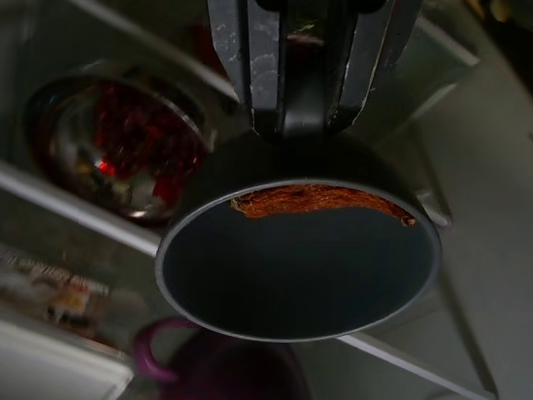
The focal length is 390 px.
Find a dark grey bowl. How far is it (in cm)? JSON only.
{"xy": [316, 275], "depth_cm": 18.8}
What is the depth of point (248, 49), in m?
0.072
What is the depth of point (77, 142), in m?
0.347
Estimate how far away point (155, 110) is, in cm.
33.2
